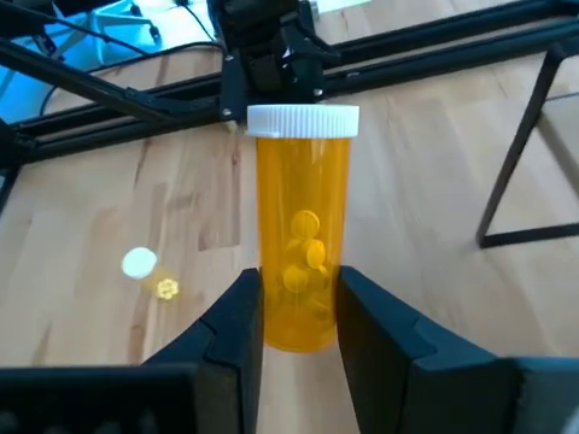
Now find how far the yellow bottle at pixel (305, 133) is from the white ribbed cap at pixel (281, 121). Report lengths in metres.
0.006 metres
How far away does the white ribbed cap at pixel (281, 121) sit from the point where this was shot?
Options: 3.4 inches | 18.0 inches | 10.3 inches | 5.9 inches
3.4 inches
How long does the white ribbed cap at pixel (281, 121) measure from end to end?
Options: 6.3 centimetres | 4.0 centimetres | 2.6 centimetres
2.6 centimetres
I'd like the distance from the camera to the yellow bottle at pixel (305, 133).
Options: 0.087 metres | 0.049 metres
0.087 metres
